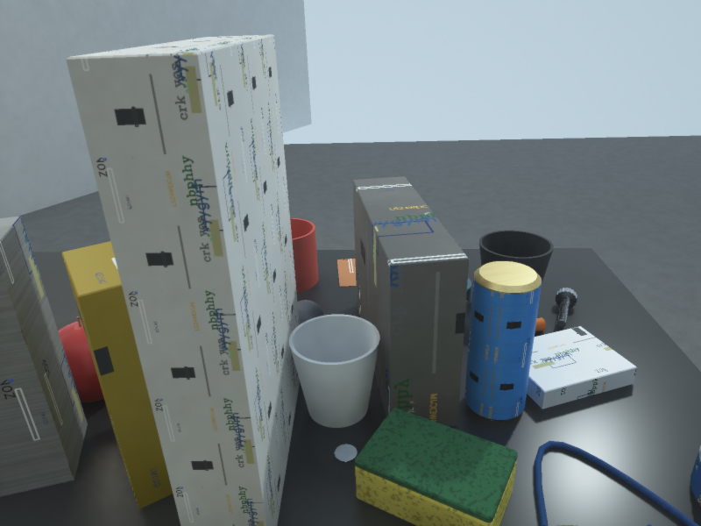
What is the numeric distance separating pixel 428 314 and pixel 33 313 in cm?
29.3

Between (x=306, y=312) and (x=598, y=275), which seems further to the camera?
(x=598, y=275)

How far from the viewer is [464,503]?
340 mm

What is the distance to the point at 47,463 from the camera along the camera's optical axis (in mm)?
404

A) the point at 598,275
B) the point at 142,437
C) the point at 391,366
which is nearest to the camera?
the point at 142,437

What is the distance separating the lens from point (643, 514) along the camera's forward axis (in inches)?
14.67

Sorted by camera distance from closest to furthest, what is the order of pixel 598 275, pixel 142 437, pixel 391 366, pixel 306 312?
pixel 142 437
pixel 391 366
pixel 306 312
pixel 598 275

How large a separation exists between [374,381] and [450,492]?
17.8 cm

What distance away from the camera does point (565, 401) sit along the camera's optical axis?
0.479 meters

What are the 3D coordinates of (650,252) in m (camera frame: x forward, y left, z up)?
(2.501, -1.427, 0.048)

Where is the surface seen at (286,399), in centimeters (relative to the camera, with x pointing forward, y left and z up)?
(43.4, 5.2, -11.2)

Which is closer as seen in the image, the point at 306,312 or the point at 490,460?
the point at 490,460

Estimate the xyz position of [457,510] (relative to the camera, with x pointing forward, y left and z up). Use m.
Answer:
(0.343, -0.070, -0.162)

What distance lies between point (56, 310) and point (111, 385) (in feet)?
1.278

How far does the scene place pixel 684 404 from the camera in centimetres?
47.3

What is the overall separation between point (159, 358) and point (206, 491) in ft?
0.327

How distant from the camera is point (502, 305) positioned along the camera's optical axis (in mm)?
409

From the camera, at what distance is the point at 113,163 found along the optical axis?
0.236m

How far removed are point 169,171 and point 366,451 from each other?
24.9cm

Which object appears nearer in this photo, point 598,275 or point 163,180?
point 163,180

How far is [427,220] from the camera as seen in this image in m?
0.463

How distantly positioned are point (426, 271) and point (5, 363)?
0.992 ft

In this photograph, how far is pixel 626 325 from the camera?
1.944 ft
